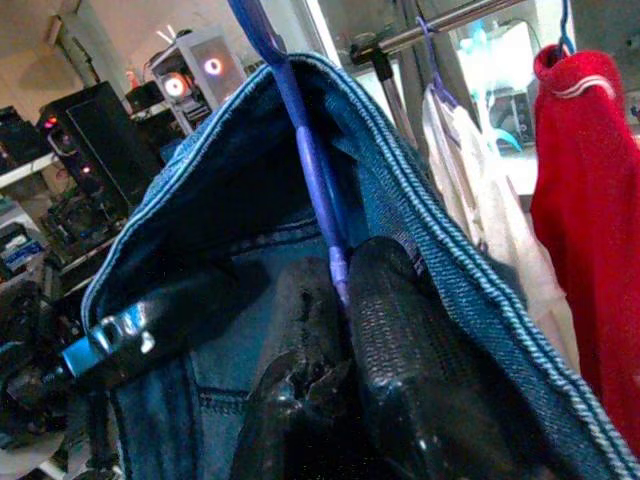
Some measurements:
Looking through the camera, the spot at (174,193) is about 11.3 cm away.
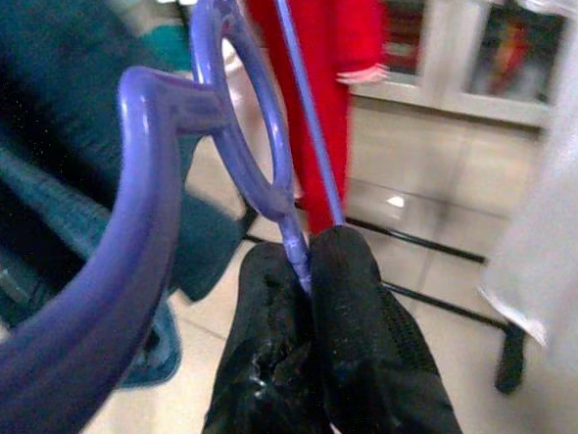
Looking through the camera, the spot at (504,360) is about 76.2 cm away.
